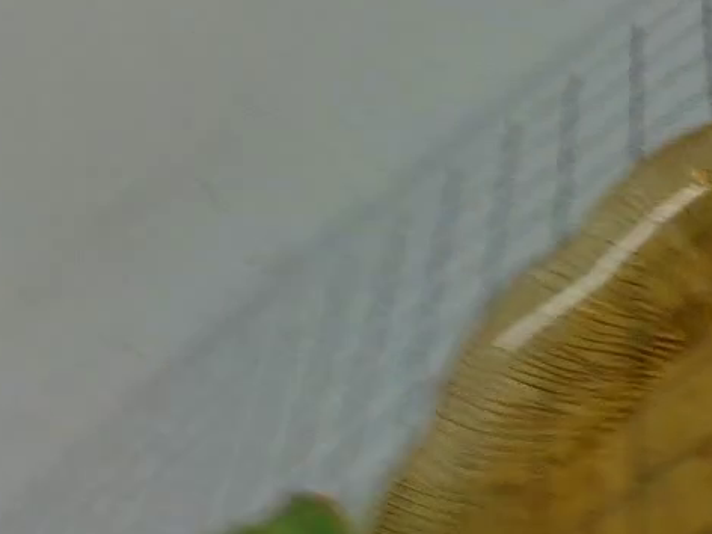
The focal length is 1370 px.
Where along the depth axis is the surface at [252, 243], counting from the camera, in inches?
33.0
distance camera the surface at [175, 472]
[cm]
66.1
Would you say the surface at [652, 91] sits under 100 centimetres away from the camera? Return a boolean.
True
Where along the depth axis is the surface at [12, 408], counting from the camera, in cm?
90.4
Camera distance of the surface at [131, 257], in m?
0.931
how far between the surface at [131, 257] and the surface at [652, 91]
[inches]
16.8
